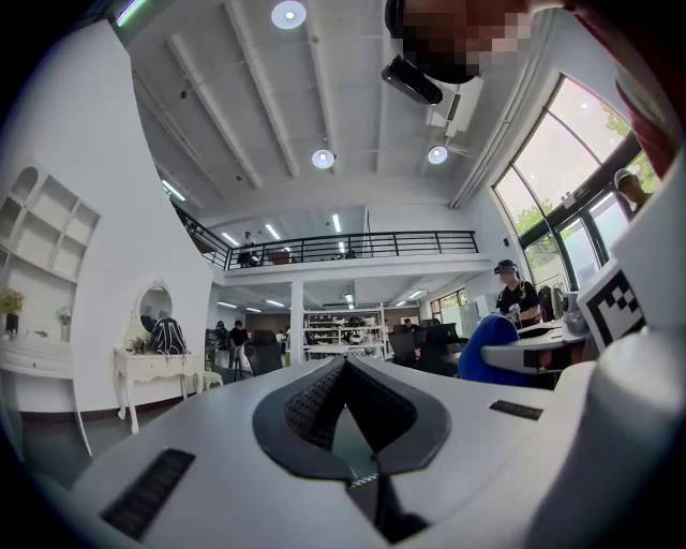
What's the distance to the spot at (x=265, y=191) from the camera position?
=> ~3.28m
At what distance from the camera does the spot at (x=241, y=203) appear?
=> ~3.27m
Can you measure the spot at (x=241, y=203) to the spot at (x=265, y=191)?
=> ~0.63m
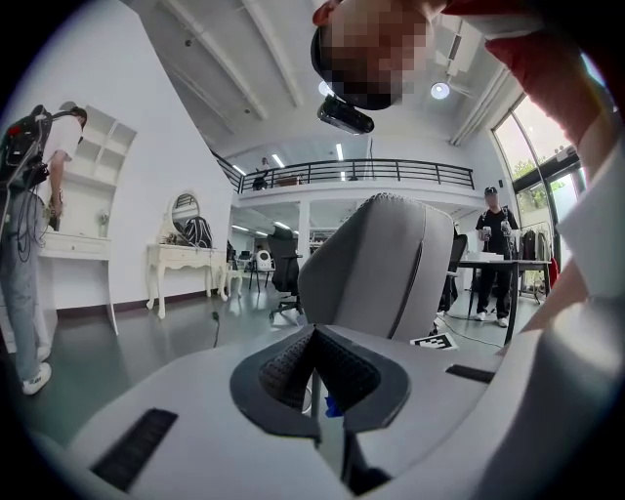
What's the distance to the white dresser at (x=186, y=258) from the camera position?
=> ~1.23m
At what distance from the camera does the spot at (x=307, y=120) appear?
=> ~3.21m
Can you measure the white dresser at (x=186, y=258) to the black office chair at (x=284, y=273)?
=> ~1.03m
